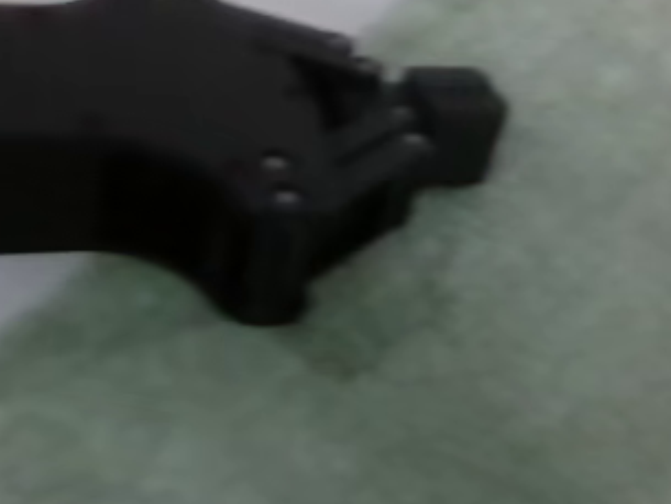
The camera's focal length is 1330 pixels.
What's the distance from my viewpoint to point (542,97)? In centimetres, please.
approximately 28.9 cm

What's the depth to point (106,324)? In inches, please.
approximately 10.6 in

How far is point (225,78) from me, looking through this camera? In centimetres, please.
approximately 23.8 cm

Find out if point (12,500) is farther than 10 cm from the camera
yes

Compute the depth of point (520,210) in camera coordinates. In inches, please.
approximately 10.7 in

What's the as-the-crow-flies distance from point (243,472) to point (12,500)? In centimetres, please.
approximately 4.5 cm

